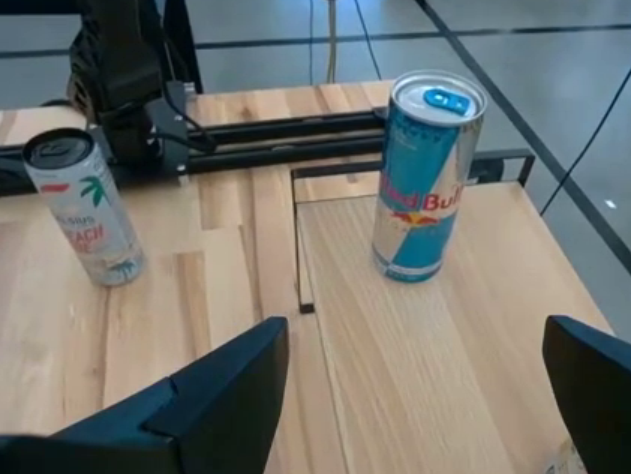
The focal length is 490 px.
Prompt: How far does the surface at 174,152 lie from the point of view of this shot?
Response: Roughly 62.8 centimetres.

Prompt: Depth to the surface at 38,308, please.
Response: Its depth is about 50.9 centimetres.

Prompt: Find the distance between the surface at 547,92 and the camera.
Response: The surface at 547,92 sits about 236.7 centimetres away.

